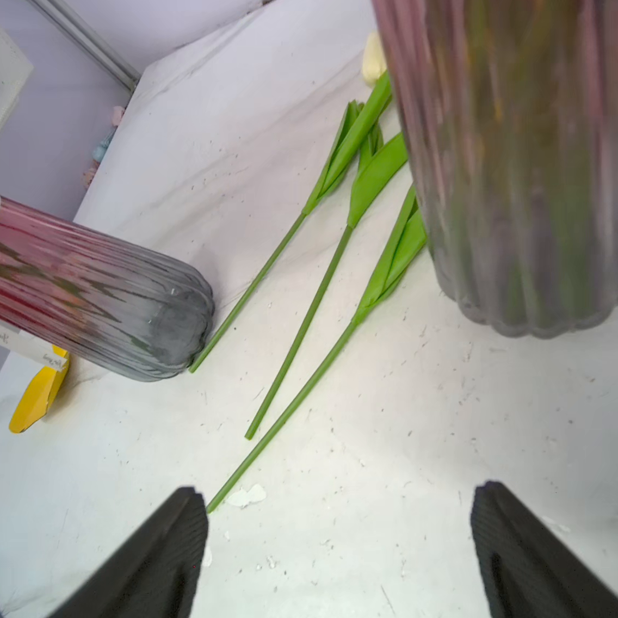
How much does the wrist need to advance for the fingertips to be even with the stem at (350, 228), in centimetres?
Approximately 21.5 cm.
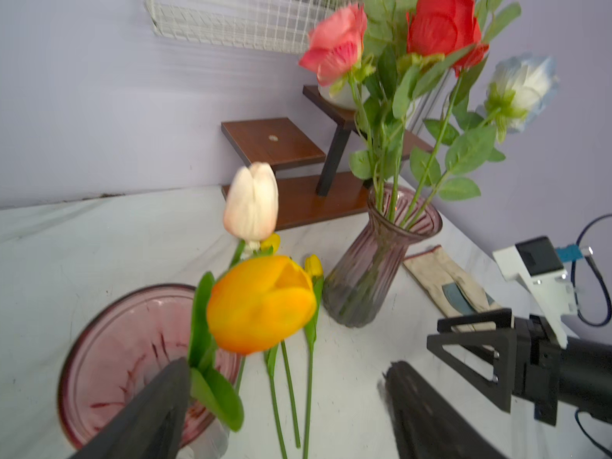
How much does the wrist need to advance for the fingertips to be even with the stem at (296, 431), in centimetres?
Approximately 12.1 cm.
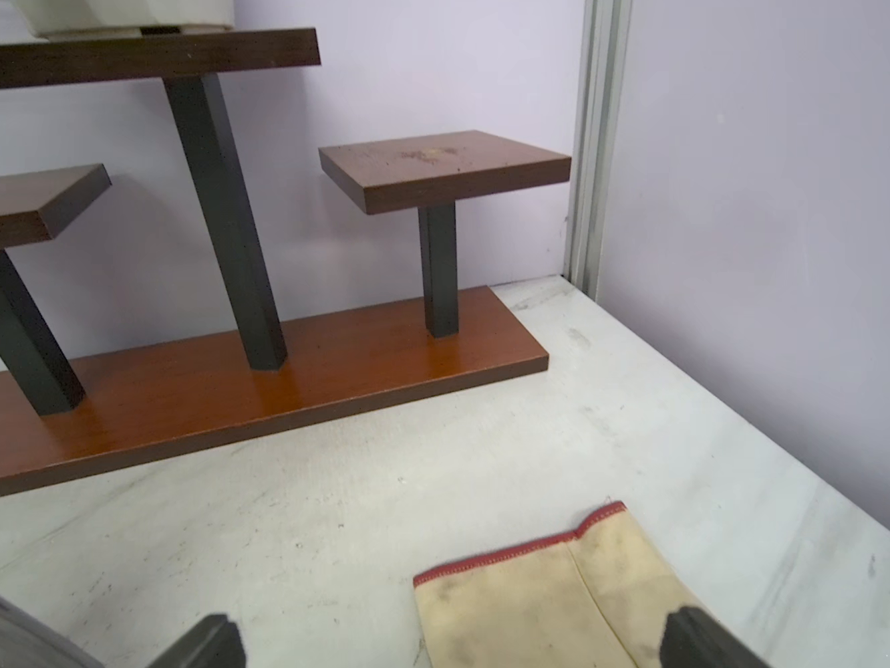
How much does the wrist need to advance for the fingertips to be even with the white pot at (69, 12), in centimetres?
Approximately 21.2 cm.
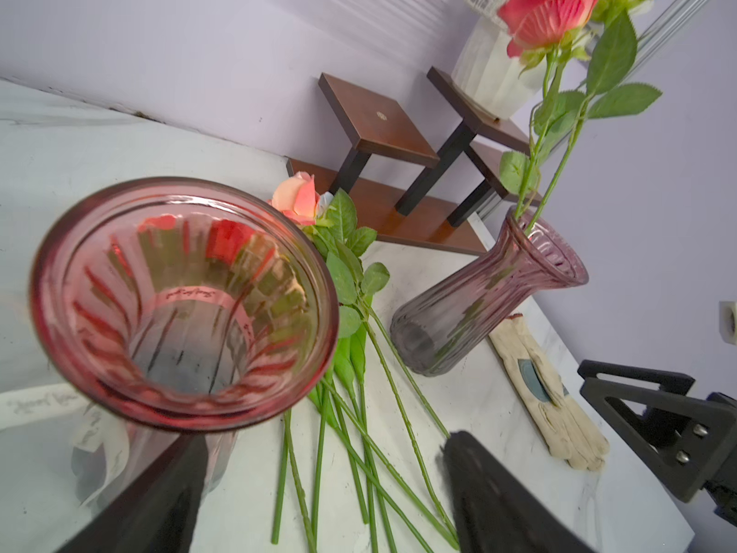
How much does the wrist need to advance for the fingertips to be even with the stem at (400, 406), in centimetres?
Approximately 20.5 cm.
